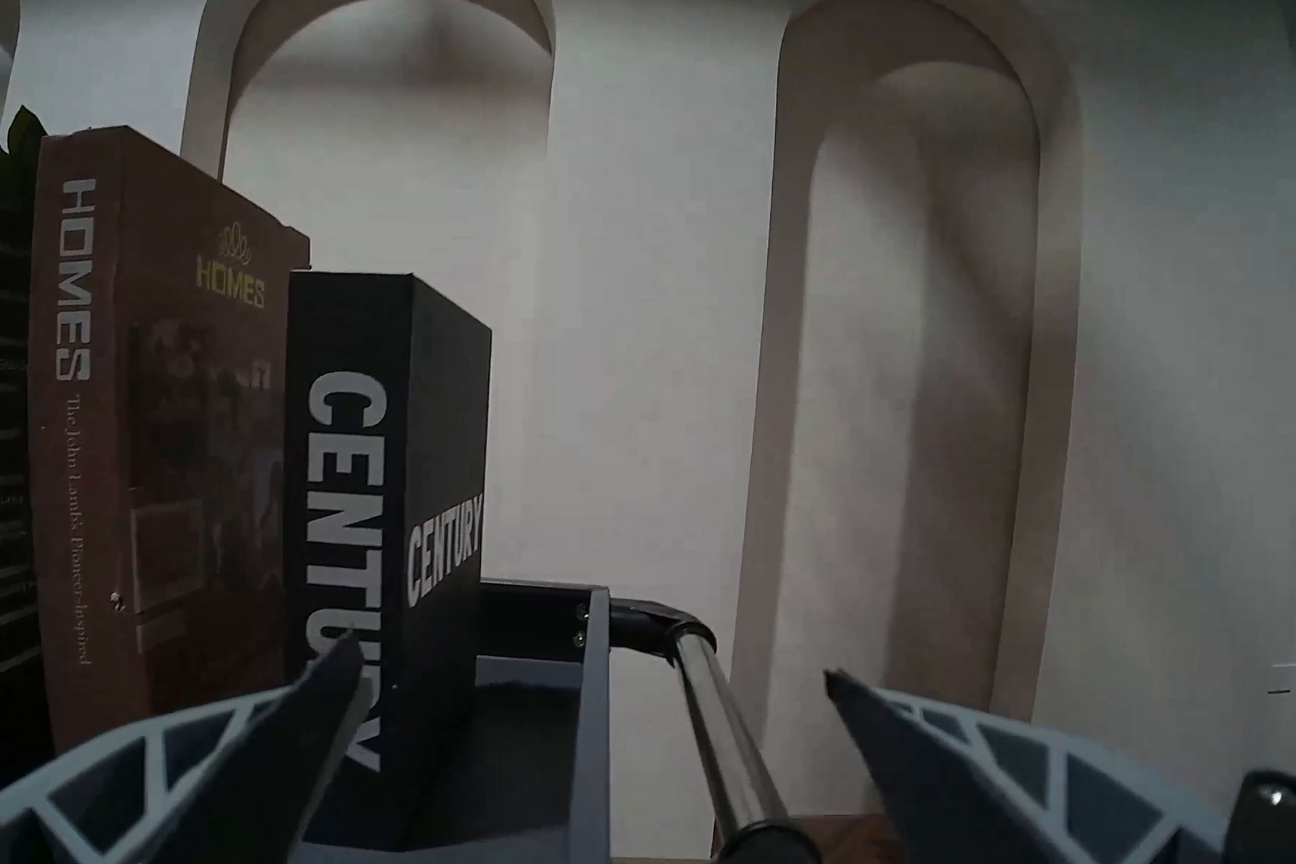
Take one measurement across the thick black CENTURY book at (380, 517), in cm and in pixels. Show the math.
Real size ≈ 21.5 cm
Edges: (367, 846), (391, 275)
Size in the image = sqrt((391 - 367)^2 + (846 - 275)^2) = 572 px
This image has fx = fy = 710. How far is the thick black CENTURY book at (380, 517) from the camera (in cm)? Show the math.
Depth = focal length * real size / size in the image = 710 * 21.5 / 572 = 26.7 cm
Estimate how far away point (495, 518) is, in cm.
170.3
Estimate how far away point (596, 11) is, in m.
1.448
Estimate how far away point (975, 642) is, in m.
1.830
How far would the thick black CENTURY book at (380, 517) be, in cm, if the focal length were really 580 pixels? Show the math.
Depth = focal length * real size / size in the image = 580 * 21.5 / 572 = 21.8 cm
